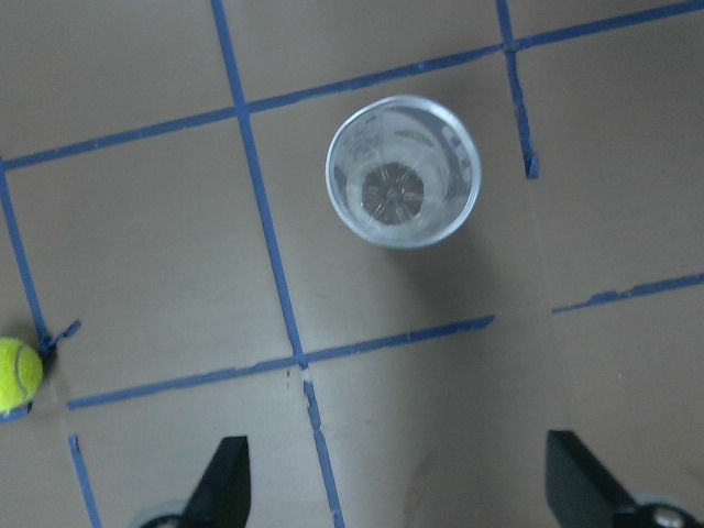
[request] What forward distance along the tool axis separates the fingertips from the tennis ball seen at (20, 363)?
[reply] roughly 28.1 cm
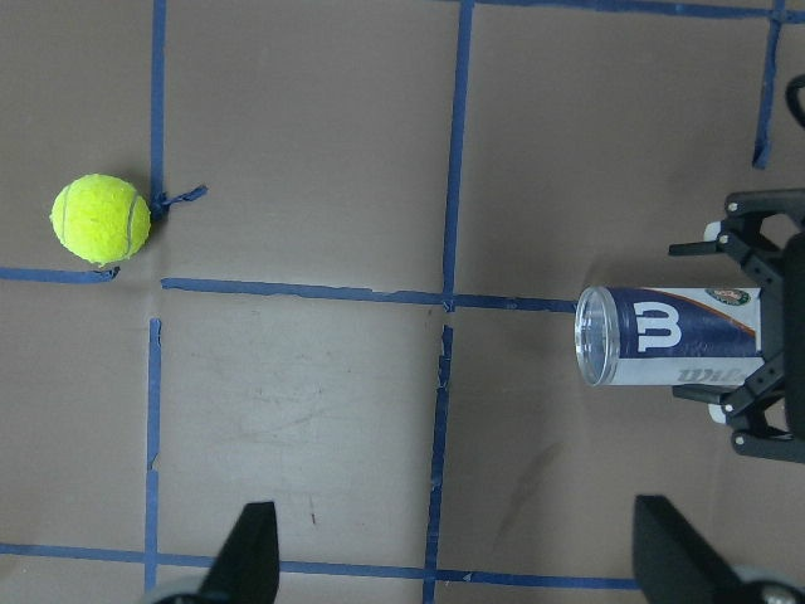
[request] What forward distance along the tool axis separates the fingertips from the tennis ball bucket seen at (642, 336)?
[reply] roughly 24.4 cm
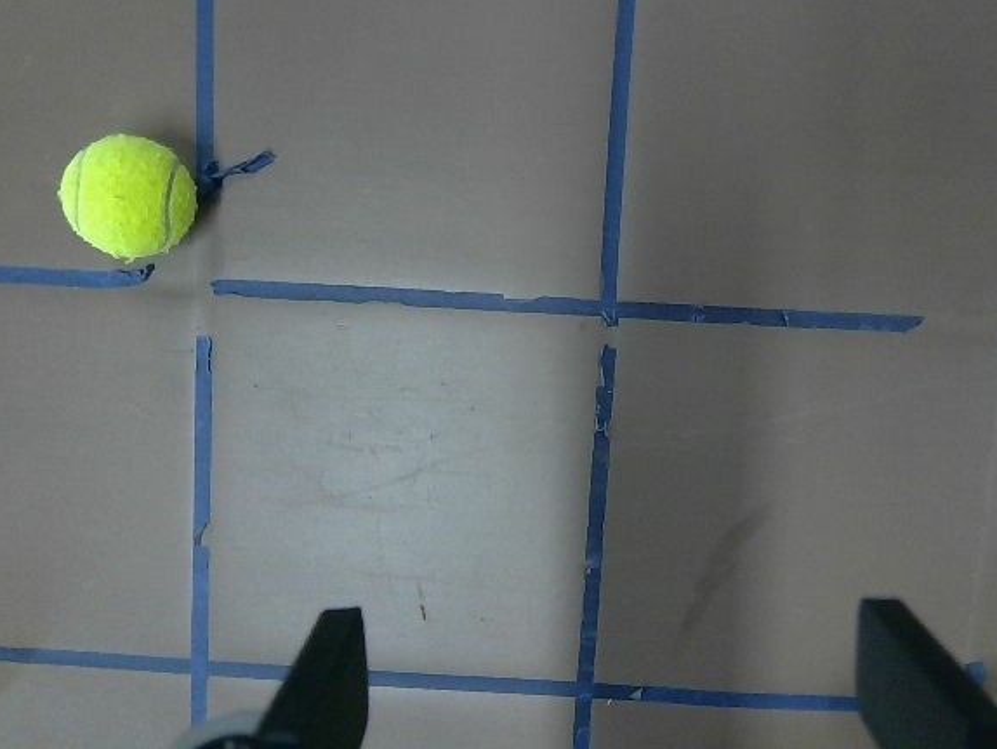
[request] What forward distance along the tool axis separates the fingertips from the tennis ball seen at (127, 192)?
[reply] roughly 26.2 cm
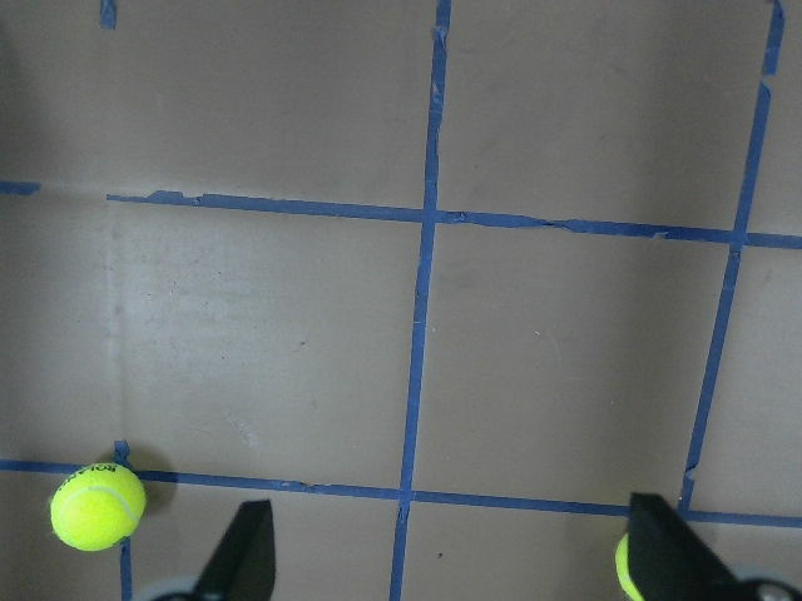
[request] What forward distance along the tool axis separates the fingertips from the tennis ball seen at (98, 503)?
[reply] roughly 27.3 cm
